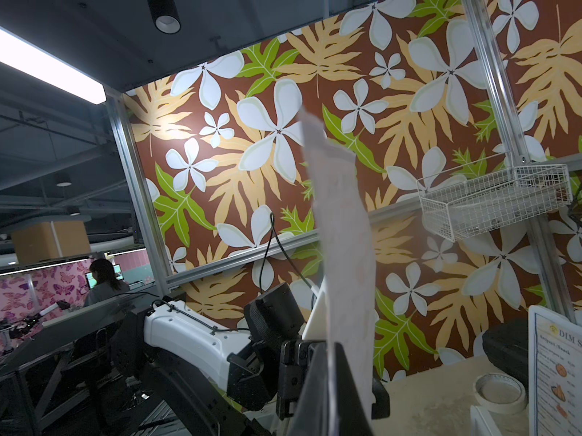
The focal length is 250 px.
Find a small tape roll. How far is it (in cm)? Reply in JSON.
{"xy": [506, 400], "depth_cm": 48.5}
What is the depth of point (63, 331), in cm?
56.0
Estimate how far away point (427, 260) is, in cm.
69.4
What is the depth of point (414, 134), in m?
0.684
